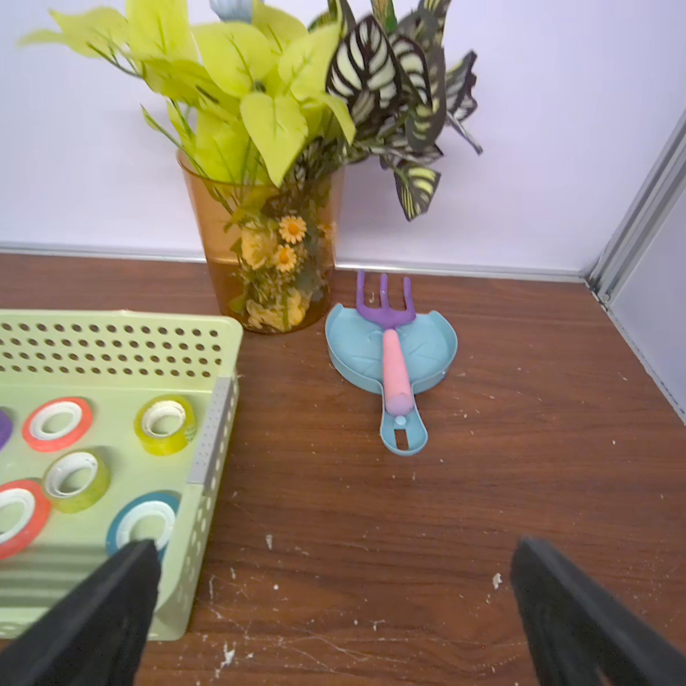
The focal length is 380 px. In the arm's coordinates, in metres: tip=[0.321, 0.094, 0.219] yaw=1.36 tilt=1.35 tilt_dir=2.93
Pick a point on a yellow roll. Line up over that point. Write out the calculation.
Yellow roll: at (168, 410)
Going straight down, the gripper lands: below the image
Gap right in the image ≈ -0.149 m
Gap up in the image ≈ 0.199 m
Image right, in the arm's axes = (cos(yaw), sin(yaw)) = (cos(1.36), sin(1.36)) = (0.209, 0.978)
Image up, in the arm's axes = (-sin(yaw), cos(yaw)) = (-0.978, 0.209)
Move = gap right × image right + gap up × image up = -0.149 × (0.209, 0.978) + 0.199 × (-0.978, 0.209) = (-0.226, -0.104) m
New position = tip + move = (0.321, 0.094) + (-0.226, -0.104) = (0.095, -0.010) m
Length of the move = √((-0.226)² + (-0.104)²) = 0.249 m
Lined up before the move (within 0.02 m)? 0.249 ≥ 0.02, so no
